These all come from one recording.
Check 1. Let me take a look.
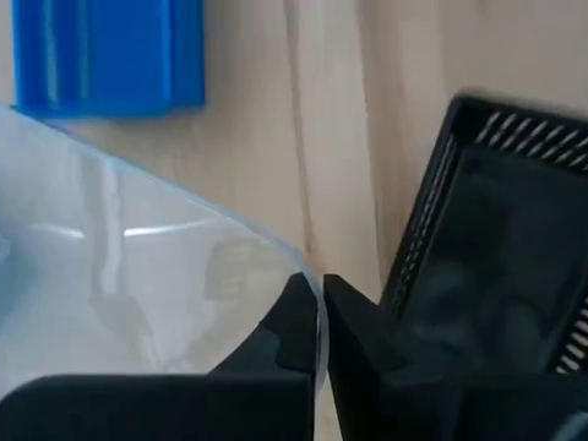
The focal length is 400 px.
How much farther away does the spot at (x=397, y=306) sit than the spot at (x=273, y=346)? 17 cm
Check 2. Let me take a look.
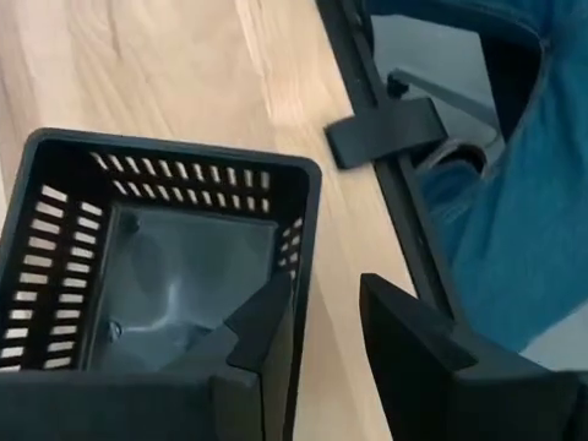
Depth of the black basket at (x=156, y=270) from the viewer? 18 cm
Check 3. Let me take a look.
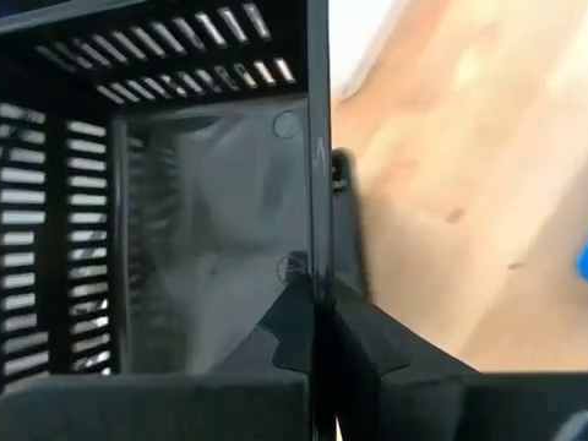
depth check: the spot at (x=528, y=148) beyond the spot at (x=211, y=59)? yep
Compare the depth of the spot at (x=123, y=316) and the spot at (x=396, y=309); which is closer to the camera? the spot at (x=123, y=316)
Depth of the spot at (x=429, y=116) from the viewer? 31 cm
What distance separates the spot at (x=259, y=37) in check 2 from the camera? 22 cm
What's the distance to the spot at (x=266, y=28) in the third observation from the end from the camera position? 27 cm
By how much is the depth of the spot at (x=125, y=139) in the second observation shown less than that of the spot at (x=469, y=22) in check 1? 9 cm
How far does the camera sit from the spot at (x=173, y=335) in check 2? 18 cm
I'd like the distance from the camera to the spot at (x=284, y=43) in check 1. 27 cm
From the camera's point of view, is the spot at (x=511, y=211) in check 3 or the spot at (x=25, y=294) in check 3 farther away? the spot at (x=511, y=211) in check 3
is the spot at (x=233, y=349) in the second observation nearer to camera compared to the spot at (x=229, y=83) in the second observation yep
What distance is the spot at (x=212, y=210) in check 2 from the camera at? 18 cm
